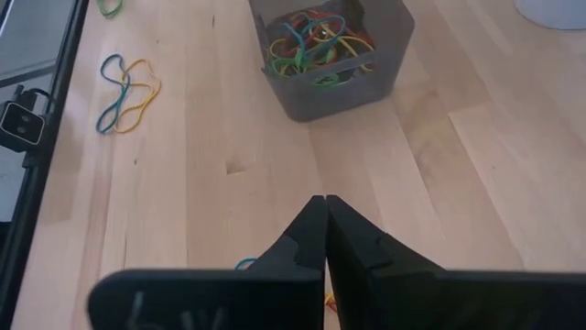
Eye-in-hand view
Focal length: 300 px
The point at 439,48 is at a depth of 337 millimeters.
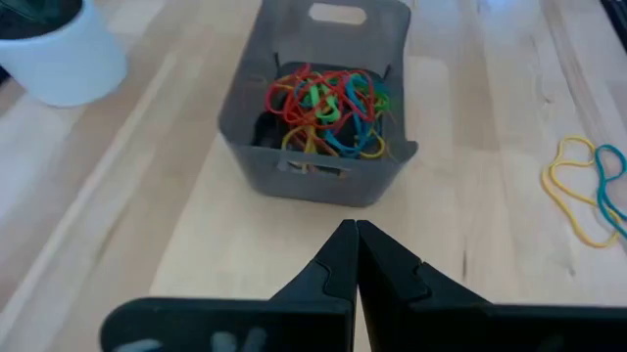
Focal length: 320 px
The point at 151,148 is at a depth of 299 millimeters.
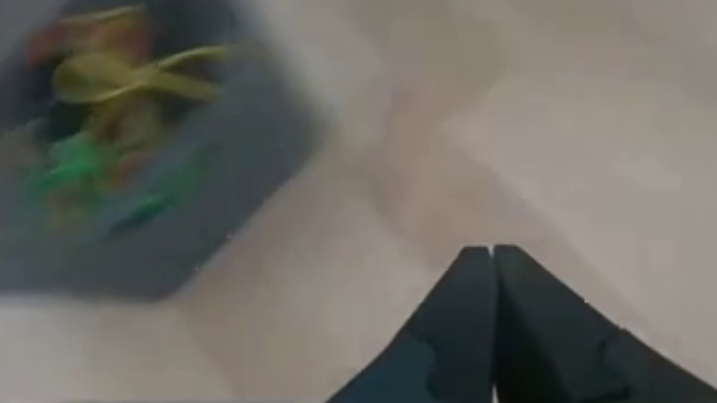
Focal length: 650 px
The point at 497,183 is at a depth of 265 millimeters.
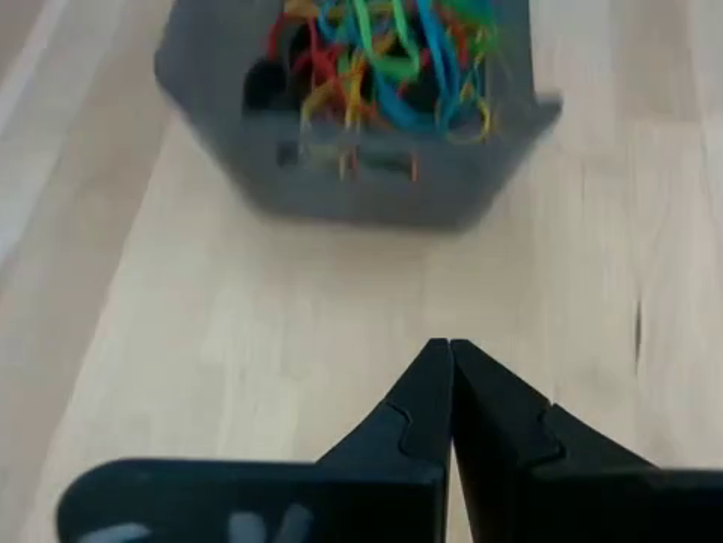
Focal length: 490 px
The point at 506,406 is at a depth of 72 millimeters.
